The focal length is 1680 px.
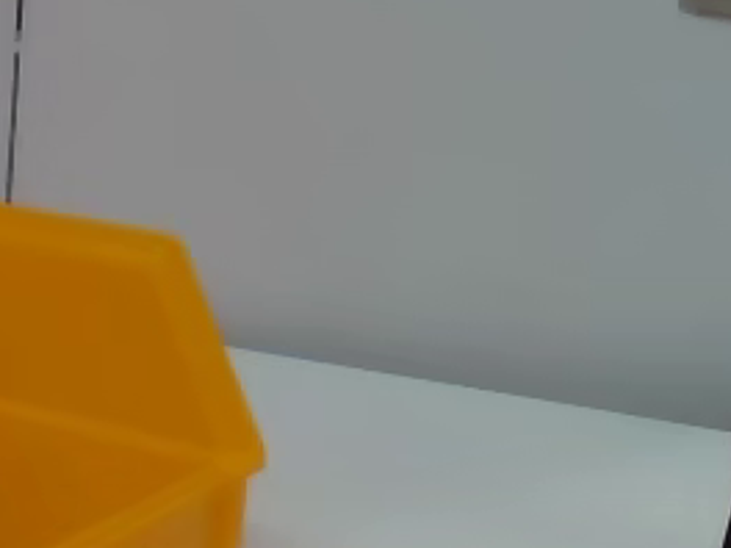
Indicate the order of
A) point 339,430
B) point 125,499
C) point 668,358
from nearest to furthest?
point 125,499, point 339,430, point 668,358

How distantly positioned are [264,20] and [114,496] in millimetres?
394

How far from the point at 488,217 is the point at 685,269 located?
99 millimetres

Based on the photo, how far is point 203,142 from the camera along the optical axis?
855 millimetres

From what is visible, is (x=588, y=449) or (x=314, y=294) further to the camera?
(x=314, y=294)

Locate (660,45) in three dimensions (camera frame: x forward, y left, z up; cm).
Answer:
(80.6, -14.2, 11.0)

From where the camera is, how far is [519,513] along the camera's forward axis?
0.641 metres

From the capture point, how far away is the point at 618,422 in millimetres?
776

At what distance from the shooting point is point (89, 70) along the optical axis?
85.9 centimetres

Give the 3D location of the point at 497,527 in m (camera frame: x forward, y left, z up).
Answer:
(0.625, -0.049, -0.094)

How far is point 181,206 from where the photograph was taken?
34.02 inches

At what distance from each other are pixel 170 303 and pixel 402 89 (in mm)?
366

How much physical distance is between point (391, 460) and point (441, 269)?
0.174 metres

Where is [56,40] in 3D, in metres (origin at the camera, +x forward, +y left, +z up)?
(0.858, 0.157, 0.119)

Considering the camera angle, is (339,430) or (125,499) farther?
(339,430)

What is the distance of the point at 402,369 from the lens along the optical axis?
0.860 m

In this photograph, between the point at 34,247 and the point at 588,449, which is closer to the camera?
the point at 34,247

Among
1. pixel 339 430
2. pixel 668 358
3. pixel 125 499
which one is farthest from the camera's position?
pixel 668 358

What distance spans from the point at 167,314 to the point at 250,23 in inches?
14.86

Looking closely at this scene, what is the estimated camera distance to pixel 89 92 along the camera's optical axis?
2.824ft

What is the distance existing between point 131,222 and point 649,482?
31.6 cm

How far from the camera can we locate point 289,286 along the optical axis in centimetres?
86.1

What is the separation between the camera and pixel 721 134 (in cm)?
80.8
